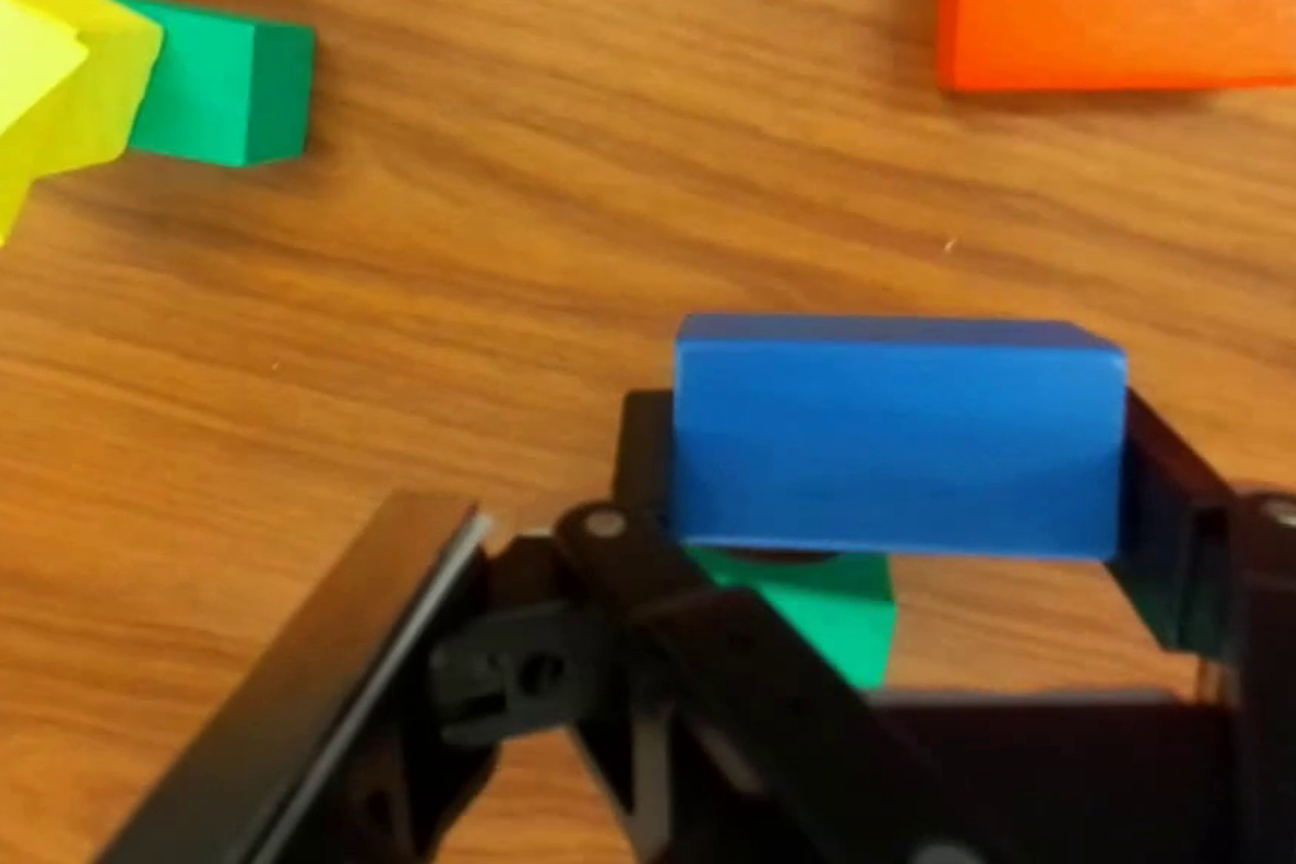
### How far away does the blue block sit from the point where this was shot? Answer in a sentence.
The estimated depth of the blue block from the camera is 6 inches.

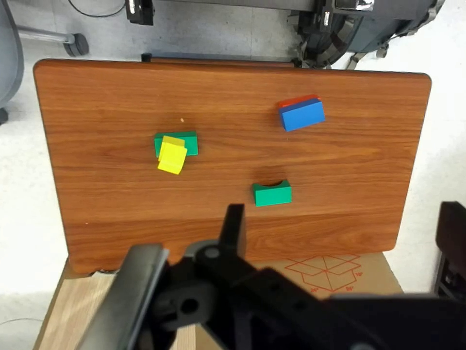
### How far away does the blue block seen at (303, 115) sit from the point where this was shot? Answer in a sentence.
The estimated depth of the blue block seen at (303, 115) from the camera is 22 inches.

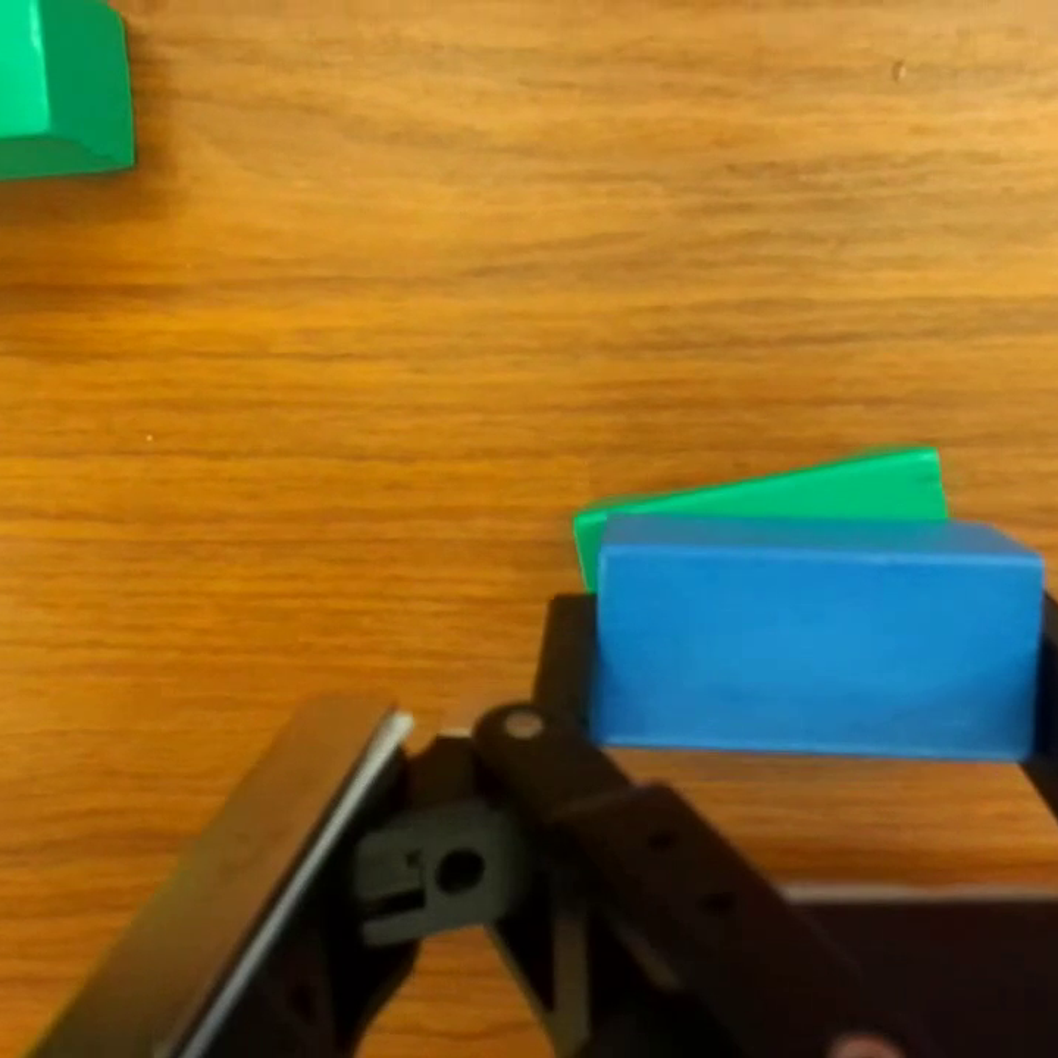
### How far away does the toy block sit from the point where this was shot? Answer in a sentence.
The estimated depth of the toy block from the camera is 6 inches.

